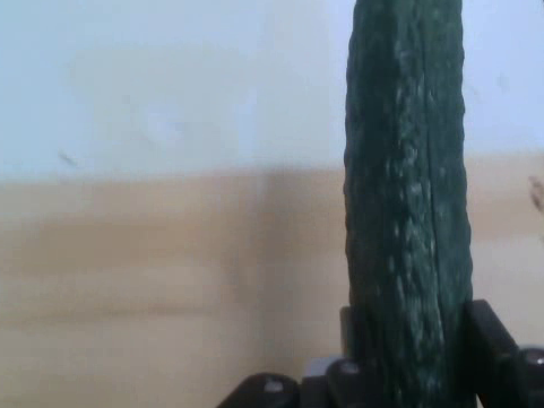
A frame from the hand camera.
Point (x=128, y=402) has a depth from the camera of 28.4 centimeters.
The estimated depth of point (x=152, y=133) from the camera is 36.3 centimeters.
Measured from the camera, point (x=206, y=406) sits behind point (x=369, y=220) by 11.7 centimeters.
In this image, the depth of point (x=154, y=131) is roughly 36.4 centimeters.
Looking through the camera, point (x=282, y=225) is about 32.6 centimeters away.
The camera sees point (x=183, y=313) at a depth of 30.3 centimeters.
